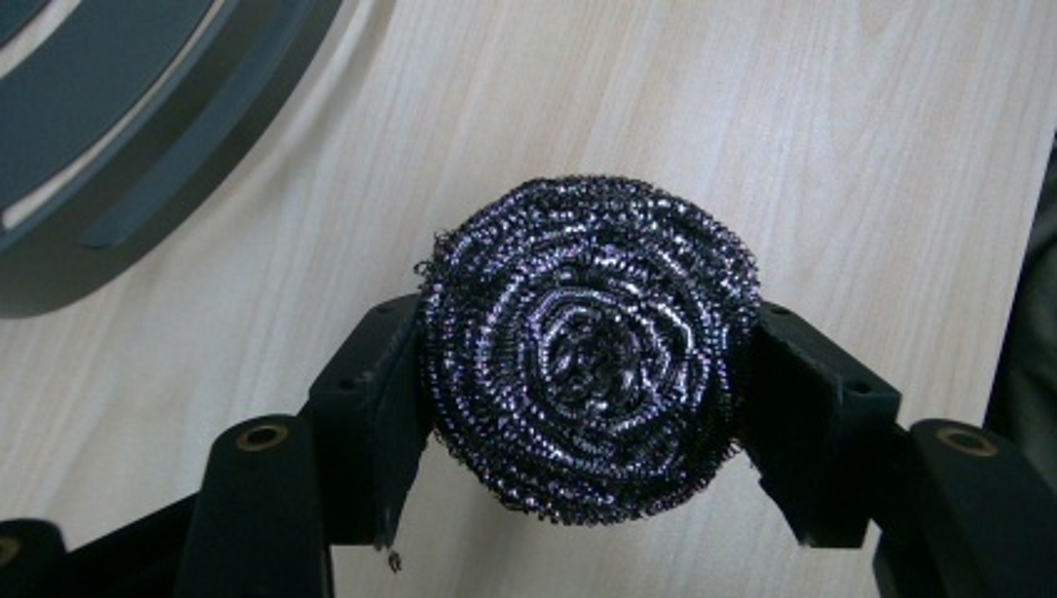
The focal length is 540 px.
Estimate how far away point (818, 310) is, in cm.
17.0
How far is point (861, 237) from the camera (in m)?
0.172
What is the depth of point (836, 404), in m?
0.069
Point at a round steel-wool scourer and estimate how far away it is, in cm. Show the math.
Pixel: (592, 295)
Endpoints: (589, 178), (589, 524)
Size in pixels = 524 - 178 = 346 px
True size ≈ 5.4 cm
Depth = focal length · true size / size in pixels = 540 · 5.4 / 346 = 8.4 cm
